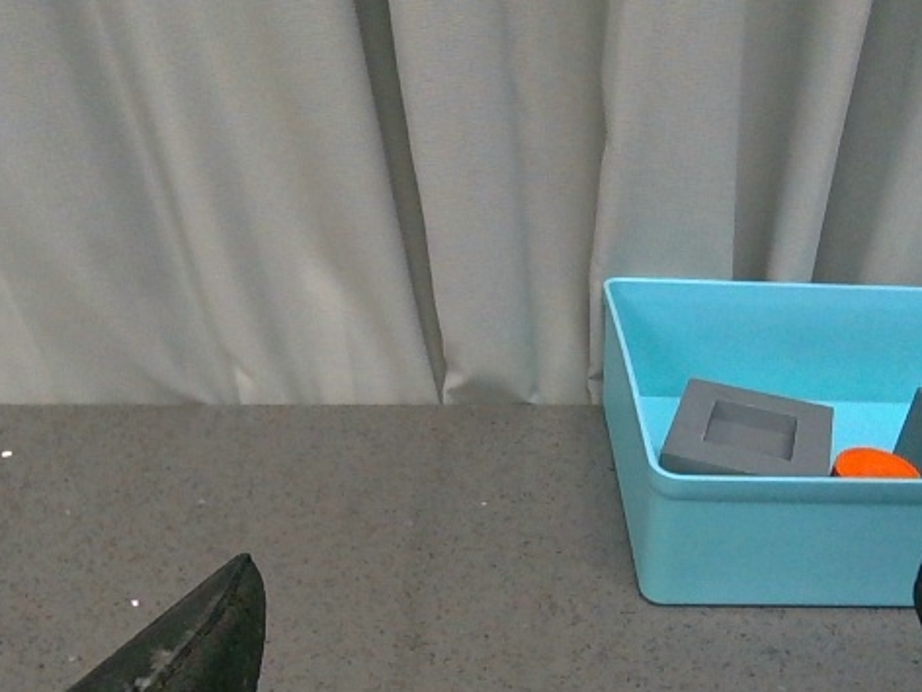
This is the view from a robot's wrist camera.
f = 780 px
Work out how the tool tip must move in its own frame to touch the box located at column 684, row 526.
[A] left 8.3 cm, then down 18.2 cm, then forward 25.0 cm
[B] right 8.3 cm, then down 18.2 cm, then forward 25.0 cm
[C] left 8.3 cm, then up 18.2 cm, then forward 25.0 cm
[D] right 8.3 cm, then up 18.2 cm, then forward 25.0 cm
B

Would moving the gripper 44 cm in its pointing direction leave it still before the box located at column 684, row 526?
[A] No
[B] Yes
A

